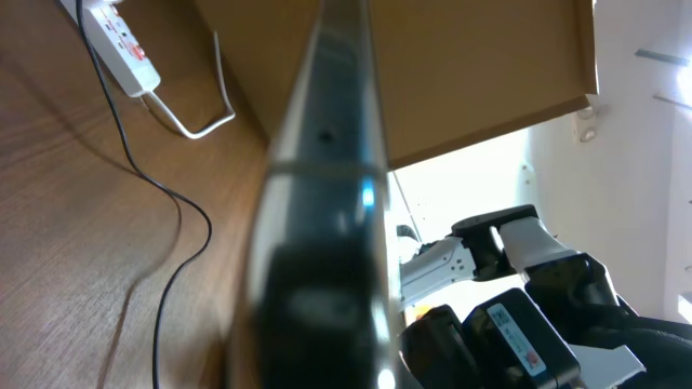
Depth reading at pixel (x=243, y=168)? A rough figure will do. Pixel (x=243, y=168) sits about 71 cm away.
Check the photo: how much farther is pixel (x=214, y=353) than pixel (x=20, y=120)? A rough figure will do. Approximately 13 cm.
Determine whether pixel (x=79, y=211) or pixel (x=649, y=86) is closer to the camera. Pixel (x=79, y=211) is in front.
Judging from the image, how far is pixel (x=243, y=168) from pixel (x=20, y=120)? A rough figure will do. Approximately 41 cm.
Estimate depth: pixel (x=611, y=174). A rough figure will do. It's roughly 298 cm from the lens.
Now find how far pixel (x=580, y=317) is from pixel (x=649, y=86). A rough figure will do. Straight line: 334 cm.
